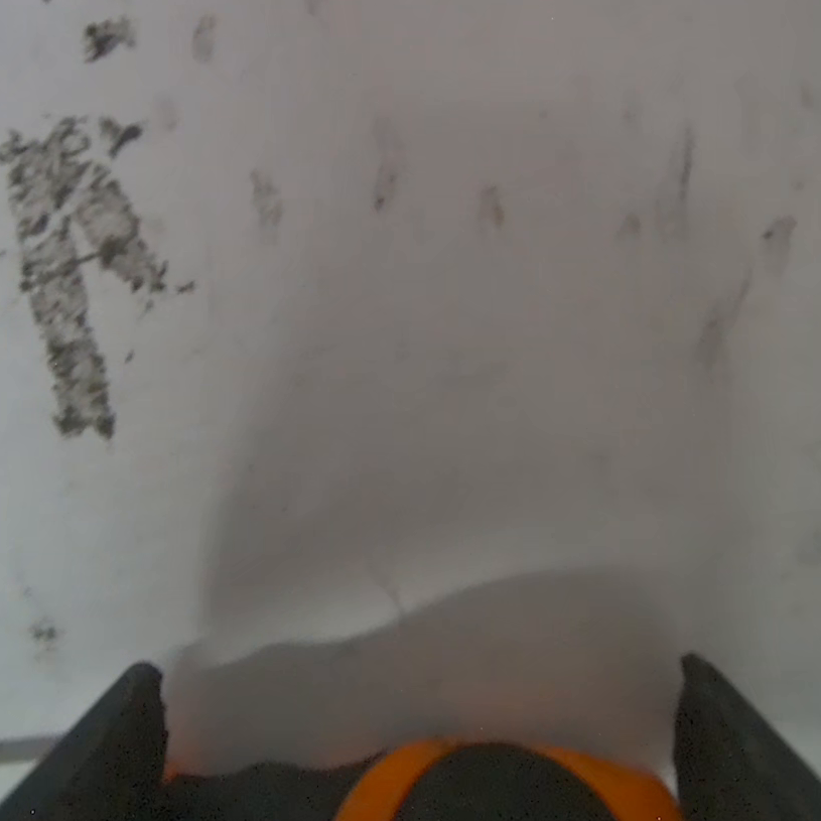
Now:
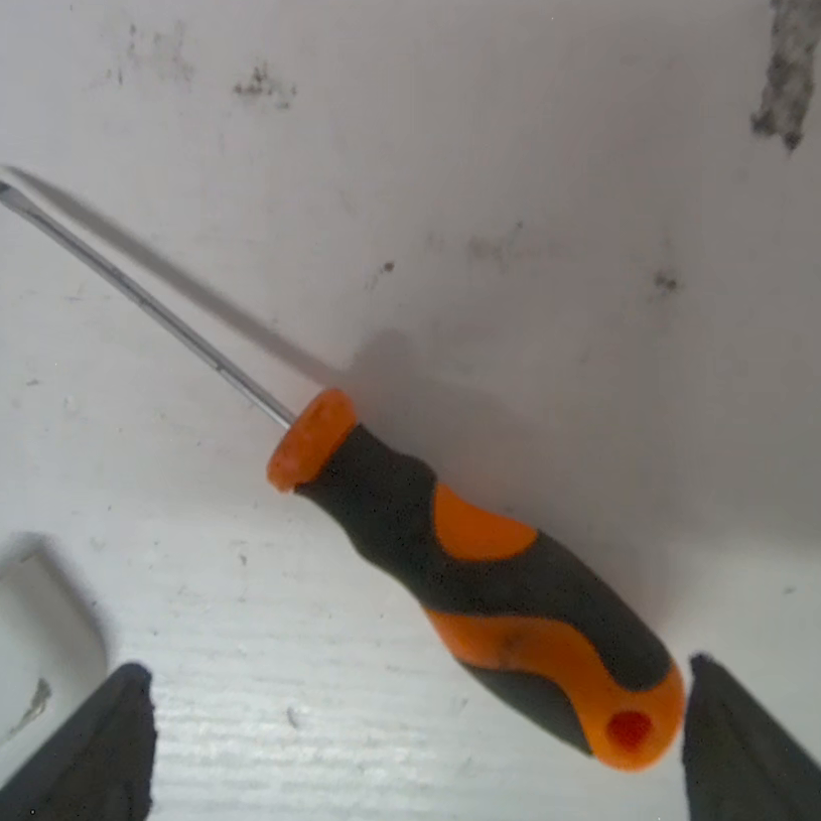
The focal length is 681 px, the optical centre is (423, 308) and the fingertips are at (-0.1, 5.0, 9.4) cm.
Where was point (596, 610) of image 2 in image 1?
out of view
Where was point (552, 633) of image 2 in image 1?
out of view
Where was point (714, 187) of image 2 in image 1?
[48, 510]
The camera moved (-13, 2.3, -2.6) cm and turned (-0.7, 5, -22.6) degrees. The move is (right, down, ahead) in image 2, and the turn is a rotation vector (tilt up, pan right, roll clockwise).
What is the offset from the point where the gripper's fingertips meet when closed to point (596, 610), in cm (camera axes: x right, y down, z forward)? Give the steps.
Match in image 1: out of view, so can't triangulate
Depth by eye ≈ 11.3 cm
Right of the camera ≈ 2.9 cm
Down from the camera ≈ 4.7 cm
From the fingertips = (right, down, depth) − fingertips = (2.9, 4.7, 11.3) − (-0.1, 5.0, 9.4) = (3.0, -0.3, 1.9) cm
Between the fingers? no
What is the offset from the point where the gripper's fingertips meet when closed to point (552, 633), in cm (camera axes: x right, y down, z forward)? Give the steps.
Match in image 1: out of view, so can't triangulate
Depth by eye ≈ 11.0 cm
Right of the camera ≈ 2.1 cm
Down from the camera ≈ 4.9 cm
From the fingertips = (right, down, depth) − fingertips = (2.1, 4.9, 11.0) − (-0.1, 5.0, 9.4) = (2.2, -0.1, 1.6) cm
Between the fingers? maybe
